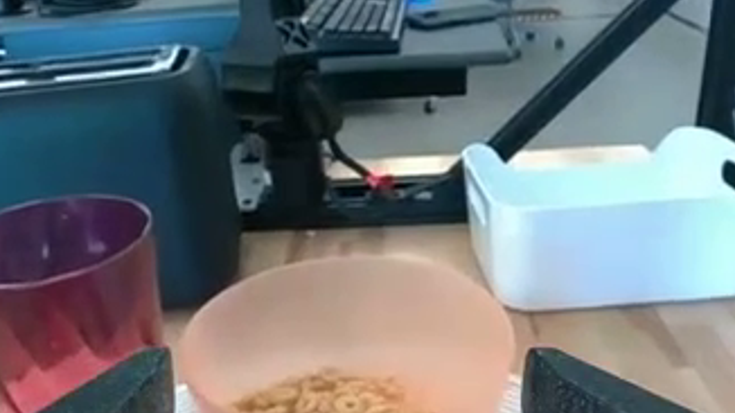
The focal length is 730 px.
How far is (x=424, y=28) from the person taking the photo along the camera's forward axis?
1.15 metres

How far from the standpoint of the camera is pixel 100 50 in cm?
100.7

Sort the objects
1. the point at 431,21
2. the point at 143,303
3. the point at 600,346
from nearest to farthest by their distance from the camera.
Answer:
the point at 143,303 → the point at 600,346 → the point at 431,21

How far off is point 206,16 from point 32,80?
526 millimetres

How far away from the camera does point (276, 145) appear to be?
647 mm

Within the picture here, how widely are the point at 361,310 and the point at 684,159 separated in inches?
12.17

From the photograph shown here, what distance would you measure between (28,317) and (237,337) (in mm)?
182

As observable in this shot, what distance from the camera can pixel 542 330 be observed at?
0.50 metres

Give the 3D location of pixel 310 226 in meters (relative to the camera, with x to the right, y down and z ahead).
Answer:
(-0.054, 0.019, 0.665)

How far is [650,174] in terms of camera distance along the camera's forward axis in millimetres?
620

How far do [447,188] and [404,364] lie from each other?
0.24 meters

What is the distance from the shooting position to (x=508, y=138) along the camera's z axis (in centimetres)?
63.6

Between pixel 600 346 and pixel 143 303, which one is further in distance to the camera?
pixel 600 346

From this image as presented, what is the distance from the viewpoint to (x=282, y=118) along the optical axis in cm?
61.4

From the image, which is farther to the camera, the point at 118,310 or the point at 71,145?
the point at 71,145

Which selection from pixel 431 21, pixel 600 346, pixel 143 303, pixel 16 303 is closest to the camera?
pixel 16 303

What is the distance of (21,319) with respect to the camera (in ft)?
0.84

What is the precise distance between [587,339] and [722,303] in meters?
0.11

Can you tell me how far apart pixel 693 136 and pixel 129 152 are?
1.417 feet

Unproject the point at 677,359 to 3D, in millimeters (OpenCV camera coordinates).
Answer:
(188, 94, 464)

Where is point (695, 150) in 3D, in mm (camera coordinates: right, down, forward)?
(253, -43, 604)

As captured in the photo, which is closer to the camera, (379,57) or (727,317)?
(727,317)

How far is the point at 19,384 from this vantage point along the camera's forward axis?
0.889ft
